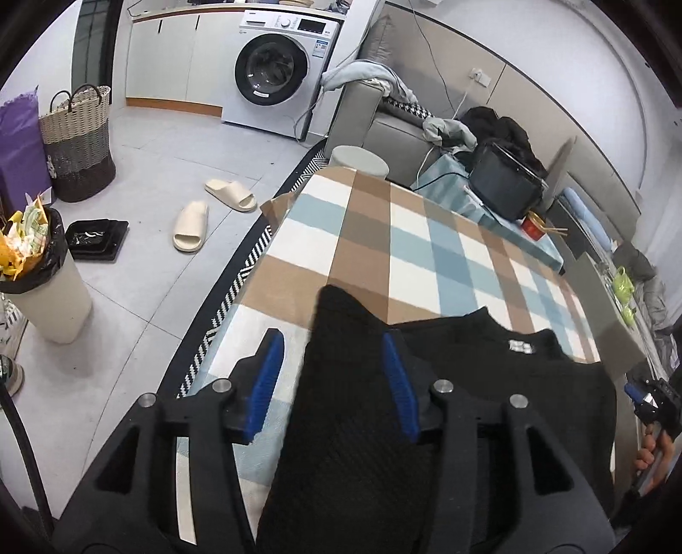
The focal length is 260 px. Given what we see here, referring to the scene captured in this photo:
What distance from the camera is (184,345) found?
0.565 metres

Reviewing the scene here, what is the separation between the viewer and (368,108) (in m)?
1.169

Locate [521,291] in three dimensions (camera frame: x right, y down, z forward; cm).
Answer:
(30.5, 3.4, 35.4)

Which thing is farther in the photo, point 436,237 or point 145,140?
point 145,140

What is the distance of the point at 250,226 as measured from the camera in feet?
3.068

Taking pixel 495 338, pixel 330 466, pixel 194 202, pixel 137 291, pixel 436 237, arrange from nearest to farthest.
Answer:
pixel 330 466 → pixel 495 338 → pixel 436 237 → pixel 137 291 → pixel 194 202

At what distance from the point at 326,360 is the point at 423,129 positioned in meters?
1.509

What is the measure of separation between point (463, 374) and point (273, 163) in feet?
4.518

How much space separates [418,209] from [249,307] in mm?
313

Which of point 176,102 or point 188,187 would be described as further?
point 176,102

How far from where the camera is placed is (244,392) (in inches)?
2.94

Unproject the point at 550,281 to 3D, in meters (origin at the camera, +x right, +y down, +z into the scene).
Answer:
(0.462, 0.024, 0.427)

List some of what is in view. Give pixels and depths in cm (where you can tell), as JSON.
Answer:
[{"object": "bin", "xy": [42, 289]}, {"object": "black knit sweater", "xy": [497, 366], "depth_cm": 21.7}, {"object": "black appliance", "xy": [507, 183], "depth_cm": 73.6}, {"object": "red bowl", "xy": [534, 223], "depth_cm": 76.9}, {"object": "washing machine", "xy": [277, 69], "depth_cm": 125.0}, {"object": "grey sofa", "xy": [383, 128], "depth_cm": 122.1}]

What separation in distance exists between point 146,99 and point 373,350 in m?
2.525

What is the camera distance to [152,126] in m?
1.283

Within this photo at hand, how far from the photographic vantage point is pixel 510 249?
0.443m

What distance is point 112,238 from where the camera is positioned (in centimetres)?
65.6

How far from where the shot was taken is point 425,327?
9.20 inches
